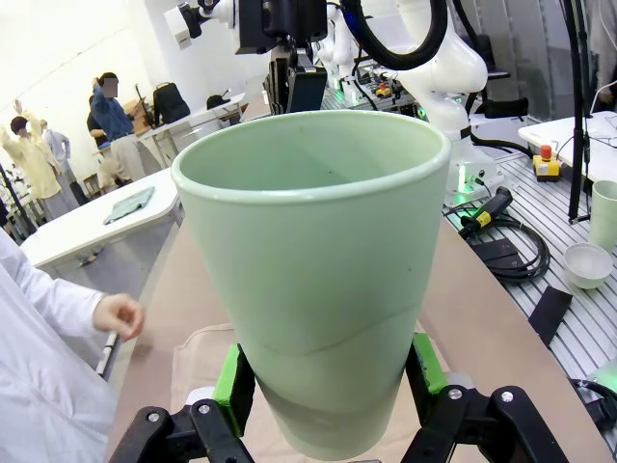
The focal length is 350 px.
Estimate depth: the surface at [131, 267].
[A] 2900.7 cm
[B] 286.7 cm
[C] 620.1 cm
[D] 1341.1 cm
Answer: [B] 286.7 cm
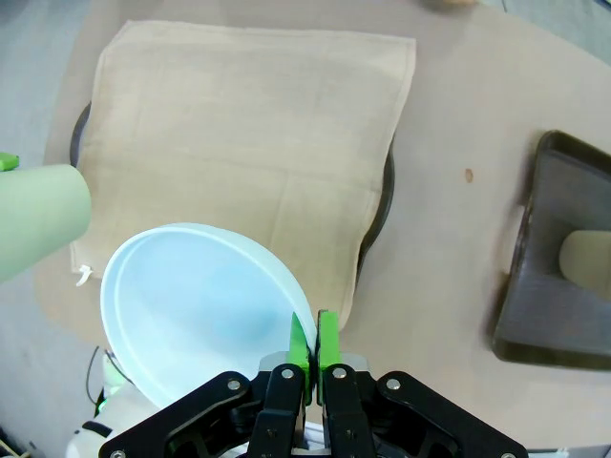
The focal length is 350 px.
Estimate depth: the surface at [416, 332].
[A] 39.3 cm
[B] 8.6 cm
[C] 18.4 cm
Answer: [A] 39.3 cm
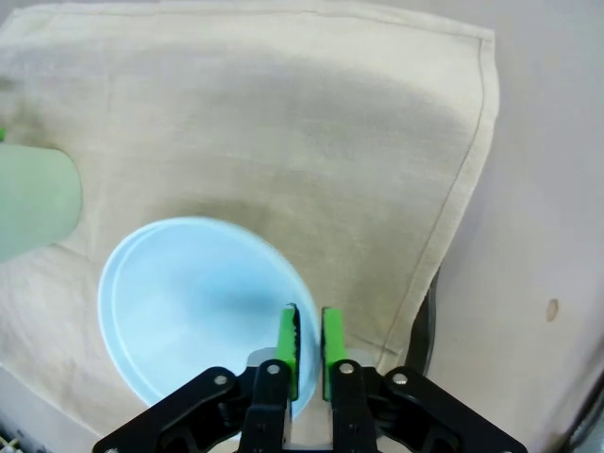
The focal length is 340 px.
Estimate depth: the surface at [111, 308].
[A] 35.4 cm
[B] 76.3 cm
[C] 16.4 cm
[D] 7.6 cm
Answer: [C] 16.4 cm
